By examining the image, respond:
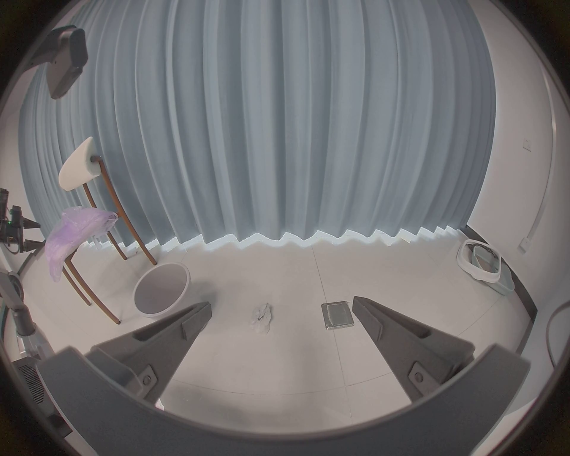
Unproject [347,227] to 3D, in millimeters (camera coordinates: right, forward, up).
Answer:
(394, 915, 6)

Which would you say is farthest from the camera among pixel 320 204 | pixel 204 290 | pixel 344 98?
pixel 320 204

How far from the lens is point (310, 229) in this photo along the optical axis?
35.15 inches

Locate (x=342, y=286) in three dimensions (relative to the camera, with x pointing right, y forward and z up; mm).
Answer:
(275, 670, -270)

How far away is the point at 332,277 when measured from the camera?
715 mm

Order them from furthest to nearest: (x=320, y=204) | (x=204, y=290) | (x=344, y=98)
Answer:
(x=320, y=204) → (x=204, y=290) → (x=344, y=98)

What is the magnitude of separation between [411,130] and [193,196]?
1.139 metres

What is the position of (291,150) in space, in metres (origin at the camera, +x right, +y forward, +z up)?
(0.034, 0.654, 0.356)

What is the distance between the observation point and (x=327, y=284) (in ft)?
2.241

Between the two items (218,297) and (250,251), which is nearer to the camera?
(218,297)

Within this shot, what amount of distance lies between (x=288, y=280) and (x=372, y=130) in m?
0.802

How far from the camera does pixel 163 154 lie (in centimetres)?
61.9

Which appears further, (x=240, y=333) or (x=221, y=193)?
(x=221, y=193)

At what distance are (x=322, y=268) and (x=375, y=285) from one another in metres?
0.281

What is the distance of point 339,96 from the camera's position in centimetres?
50.0

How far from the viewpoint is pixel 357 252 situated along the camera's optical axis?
0.838 m

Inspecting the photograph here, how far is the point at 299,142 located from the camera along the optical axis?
2.041ft

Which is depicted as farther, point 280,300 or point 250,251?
point 250,251

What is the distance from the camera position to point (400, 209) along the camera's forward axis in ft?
2.510

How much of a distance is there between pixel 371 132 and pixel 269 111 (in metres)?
0.459

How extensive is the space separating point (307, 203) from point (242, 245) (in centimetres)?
46.8

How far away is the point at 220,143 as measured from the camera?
59.6 cm

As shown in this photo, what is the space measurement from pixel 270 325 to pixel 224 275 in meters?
0.351
